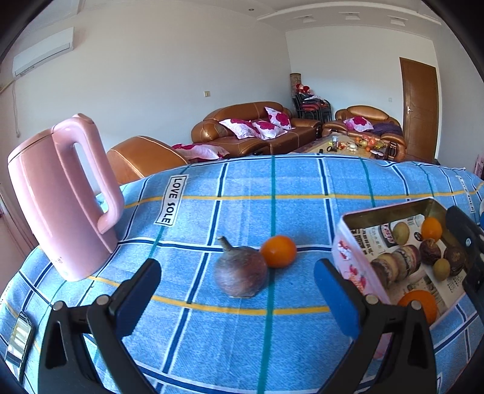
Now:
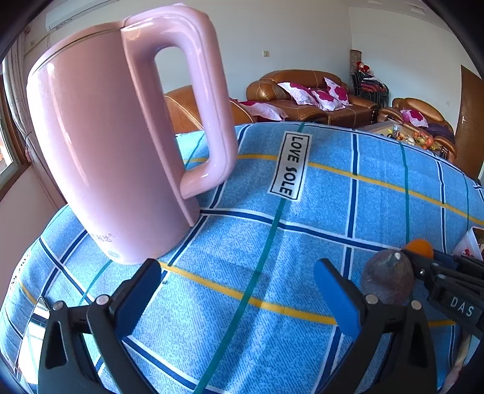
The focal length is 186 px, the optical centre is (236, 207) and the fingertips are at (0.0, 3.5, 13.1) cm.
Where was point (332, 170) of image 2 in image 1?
[200, 197]
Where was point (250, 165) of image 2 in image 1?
[146, 206]
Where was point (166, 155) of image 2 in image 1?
[86, 209]
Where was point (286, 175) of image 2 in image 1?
[168, 209]
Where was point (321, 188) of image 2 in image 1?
[189, 213]
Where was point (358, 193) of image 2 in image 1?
[220, 210]
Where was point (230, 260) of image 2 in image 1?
[127, 269]
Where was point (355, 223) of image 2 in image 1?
[215, 234]
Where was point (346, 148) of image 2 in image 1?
[213, 177]
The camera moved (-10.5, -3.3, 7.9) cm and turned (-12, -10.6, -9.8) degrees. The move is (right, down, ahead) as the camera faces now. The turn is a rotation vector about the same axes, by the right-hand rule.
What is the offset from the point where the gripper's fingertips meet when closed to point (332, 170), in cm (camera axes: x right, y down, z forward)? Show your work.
Match in image 1: (200, 197)
Lens distortion: too large to triangulate
Depth ≈ 18.7 cm
Right of the camera ≈ 10.9 cm
Down from the camera ≈ -4.2 cm
From the fingertips = (right, down, depth) - fingertips = (10.9, -4.2, 18.7) - (0.0, 3.5, 13.1) = (10.9, -7.7, 5.6) cm
Would closing now pinch that exact spot? no
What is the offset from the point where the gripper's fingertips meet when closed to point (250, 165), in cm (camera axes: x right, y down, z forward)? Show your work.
Match in image 1: (146, 206)
Lens distortion: too large to triangulate
Depth ≈ 21.8 cm
Right of the camera = (x - centre x) * depth / focal length = (250 - 236) * 21.8 / 186 = 1.6 cm
Down from the camera = (y - centre y) * depth / focal length = (165 - 207) * 21.8 / 186 = -4.9 cm
From the fingertips = (right, down, depth) - fingertips = (1.6, -4.9, 21.8) - (0.0, 3.5, 13.1) = (1.6, -8.4, 8.7) cm
Would closing now pinch that exact spot? no
